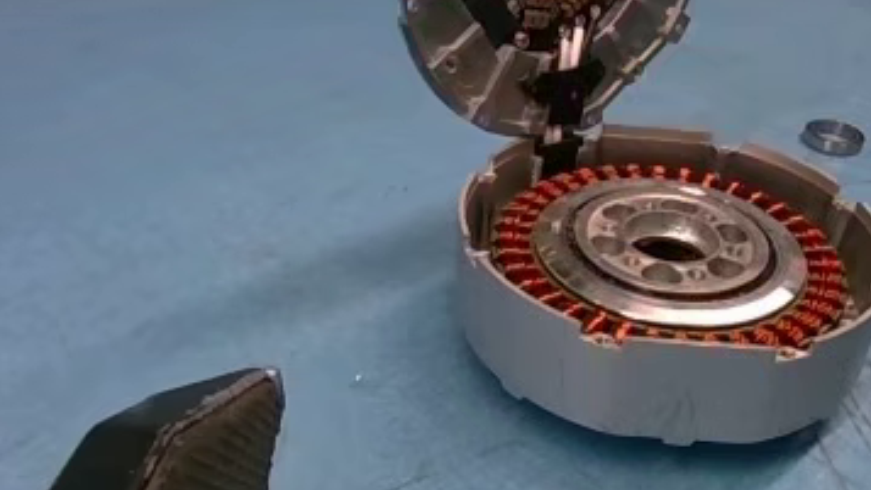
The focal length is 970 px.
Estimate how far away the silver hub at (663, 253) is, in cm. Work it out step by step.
Real size ≈ 6.0 cm
Edges: (534, 235), (805, 273)
Size in pixels = sqrt((805 - 534)^2 + (273 - 235)^2) = 274 px
Distance = focal length * real size / size in pixels = 970 * 6.0 / 274 = 21.2 cm
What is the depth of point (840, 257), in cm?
22.8
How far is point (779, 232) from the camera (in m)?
0.222
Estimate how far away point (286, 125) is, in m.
0.312
